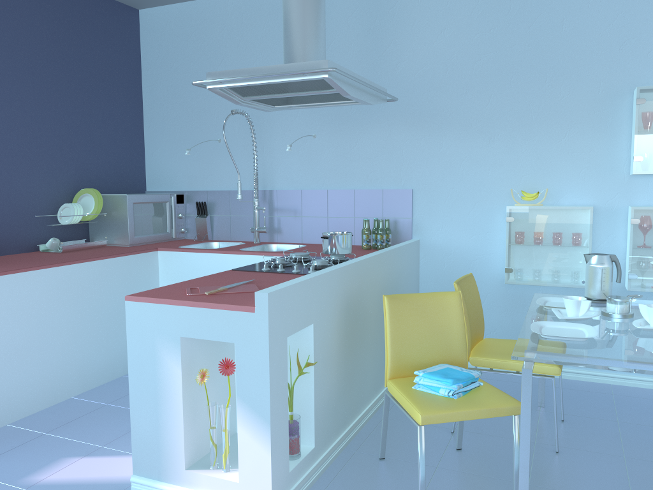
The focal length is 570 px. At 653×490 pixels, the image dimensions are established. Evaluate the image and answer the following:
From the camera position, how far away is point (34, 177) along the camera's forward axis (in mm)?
3538

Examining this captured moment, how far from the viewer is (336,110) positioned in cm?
376

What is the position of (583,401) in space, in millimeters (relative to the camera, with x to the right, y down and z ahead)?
(1357, 827, 2989)

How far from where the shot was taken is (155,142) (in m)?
4.38

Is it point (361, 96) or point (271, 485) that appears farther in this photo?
point (361, 96)

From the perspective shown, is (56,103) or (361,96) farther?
(56,103)

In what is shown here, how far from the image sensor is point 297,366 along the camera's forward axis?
2207mm

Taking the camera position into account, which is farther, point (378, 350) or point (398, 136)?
point (398, 136)

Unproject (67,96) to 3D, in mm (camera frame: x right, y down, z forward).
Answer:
(-1714, -987, 3748)

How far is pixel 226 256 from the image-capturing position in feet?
11.5

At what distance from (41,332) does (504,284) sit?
8.58ft

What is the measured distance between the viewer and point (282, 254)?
3.35 meters

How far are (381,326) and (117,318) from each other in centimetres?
161

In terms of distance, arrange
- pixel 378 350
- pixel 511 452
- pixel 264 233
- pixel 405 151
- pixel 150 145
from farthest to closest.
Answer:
pixel 150 145 → pixel 264 233 → pixel 405 151 → pixel 378 350 → pixel 511 452

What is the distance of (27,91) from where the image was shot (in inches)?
137

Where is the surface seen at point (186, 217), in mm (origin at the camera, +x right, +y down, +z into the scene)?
(-1070, -212, 4322)

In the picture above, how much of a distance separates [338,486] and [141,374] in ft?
2.82

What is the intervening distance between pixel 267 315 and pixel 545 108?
227 cm

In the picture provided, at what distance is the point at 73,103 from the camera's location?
149 inches

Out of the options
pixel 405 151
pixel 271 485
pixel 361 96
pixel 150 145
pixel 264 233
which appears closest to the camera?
pixel 271 485

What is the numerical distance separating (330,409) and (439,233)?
5.25 feet

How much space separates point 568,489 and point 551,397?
38.5 inches

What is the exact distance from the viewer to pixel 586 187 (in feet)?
10.5
